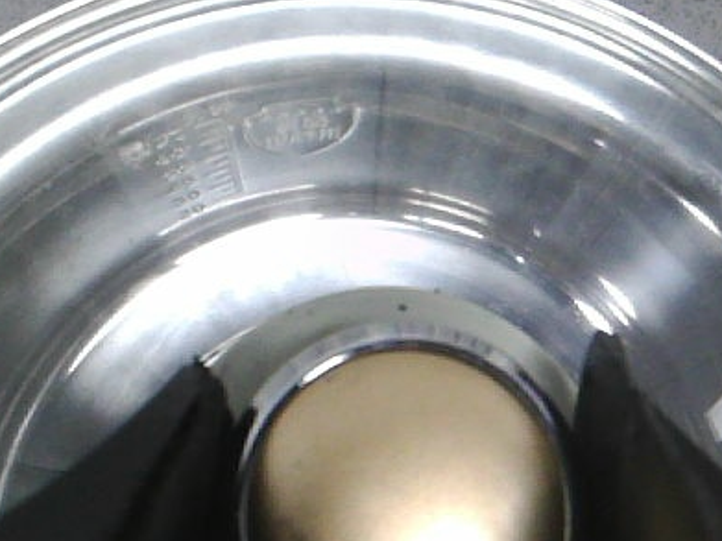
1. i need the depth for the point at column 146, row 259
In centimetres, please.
Around 23.1 cm.
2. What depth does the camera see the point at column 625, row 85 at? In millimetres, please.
Around 197 mm.
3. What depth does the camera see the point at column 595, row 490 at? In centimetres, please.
Around 11.1 cm.
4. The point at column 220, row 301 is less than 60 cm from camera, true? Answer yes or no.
Yes.
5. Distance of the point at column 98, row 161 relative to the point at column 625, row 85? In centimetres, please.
Around 11.6 cm.
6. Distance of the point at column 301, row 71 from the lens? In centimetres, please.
Around 20.3 cm.
